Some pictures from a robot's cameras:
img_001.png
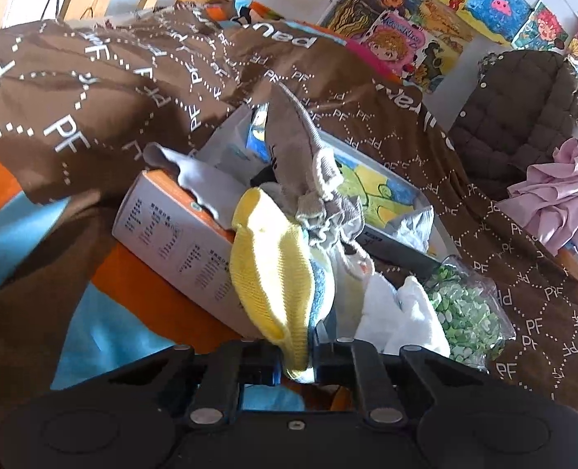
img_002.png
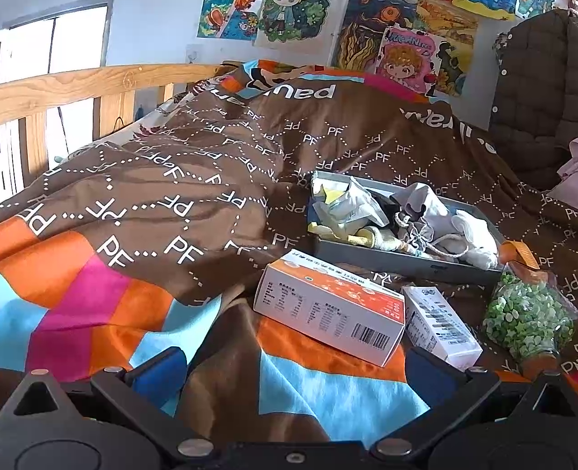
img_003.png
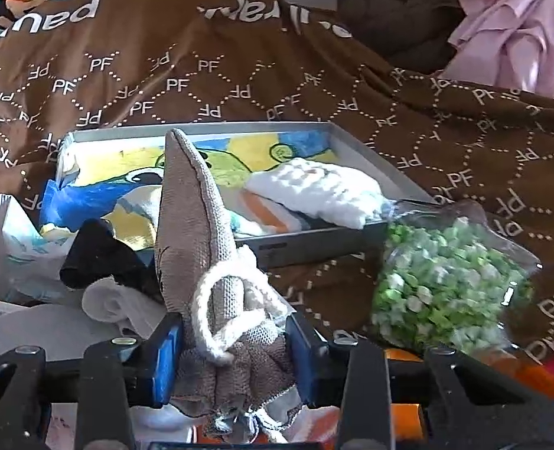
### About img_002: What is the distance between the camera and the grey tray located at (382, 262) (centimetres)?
Maybe 41.5 centimetres.

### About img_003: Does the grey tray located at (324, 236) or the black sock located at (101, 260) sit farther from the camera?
the grey tray

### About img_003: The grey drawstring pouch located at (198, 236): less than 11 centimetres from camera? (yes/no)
no

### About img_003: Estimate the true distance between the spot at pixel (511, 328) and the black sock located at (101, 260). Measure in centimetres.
Around 30.5 centimetres.

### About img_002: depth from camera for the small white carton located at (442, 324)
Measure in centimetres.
Somewhere near 32.7 centimetres.

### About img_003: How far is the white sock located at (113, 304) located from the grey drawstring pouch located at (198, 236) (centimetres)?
~7.9 centimetres

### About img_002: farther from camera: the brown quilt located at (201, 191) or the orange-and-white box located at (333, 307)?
The brown quilt, by depth.

